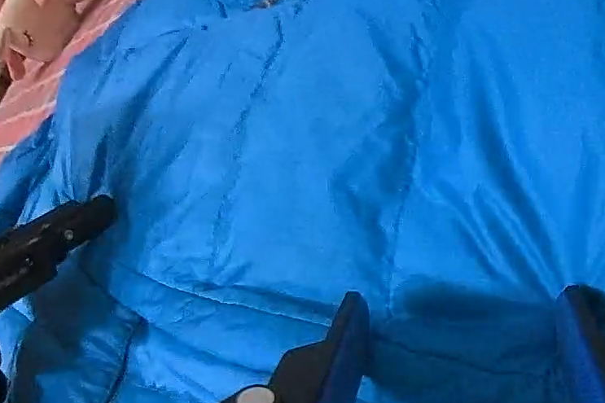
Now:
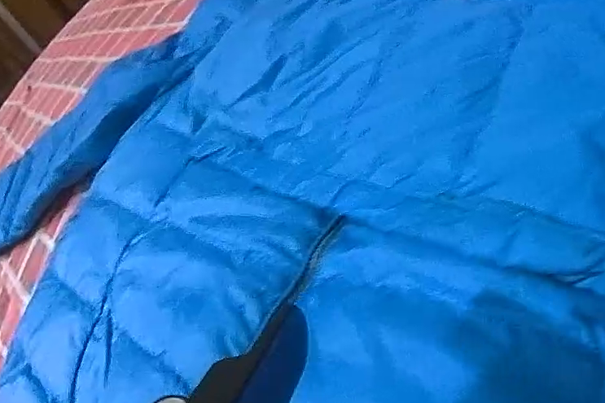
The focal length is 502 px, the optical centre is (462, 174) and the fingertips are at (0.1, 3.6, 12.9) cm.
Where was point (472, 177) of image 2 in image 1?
[227, 258]
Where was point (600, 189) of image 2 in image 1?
[360, 257]
